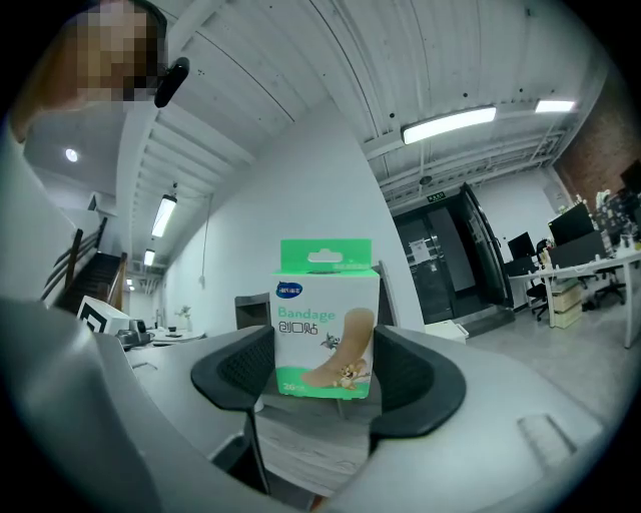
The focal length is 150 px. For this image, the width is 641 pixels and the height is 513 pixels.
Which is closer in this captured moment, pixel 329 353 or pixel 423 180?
pixel 329 353

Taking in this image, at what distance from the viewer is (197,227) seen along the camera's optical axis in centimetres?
184.1

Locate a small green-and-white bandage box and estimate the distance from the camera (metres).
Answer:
(328, 322), 0.082 metres

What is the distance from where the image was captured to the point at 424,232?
2.759m

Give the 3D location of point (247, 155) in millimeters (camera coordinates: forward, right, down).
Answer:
(1267, -753, -972)

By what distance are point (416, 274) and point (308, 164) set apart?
9.256 feet

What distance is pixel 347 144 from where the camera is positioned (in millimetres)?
803

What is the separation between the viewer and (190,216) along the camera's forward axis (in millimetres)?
2080

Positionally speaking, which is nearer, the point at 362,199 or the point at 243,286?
the point at 362,199

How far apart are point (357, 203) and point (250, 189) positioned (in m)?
1.018

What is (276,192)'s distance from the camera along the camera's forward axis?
100.9cm

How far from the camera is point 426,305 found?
98.19 inches

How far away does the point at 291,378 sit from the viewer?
82 millimetres

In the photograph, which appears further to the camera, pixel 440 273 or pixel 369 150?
pixel 440 273

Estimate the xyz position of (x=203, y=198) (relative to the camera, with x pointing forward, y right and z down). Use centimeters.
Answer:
(184.4, -178.6, -80.8)

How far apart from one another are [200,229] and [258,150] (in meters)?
1.331

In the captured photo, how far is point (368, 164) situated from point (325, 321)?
0.831 m

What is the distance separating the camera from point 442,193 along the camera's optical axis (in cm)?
201.5
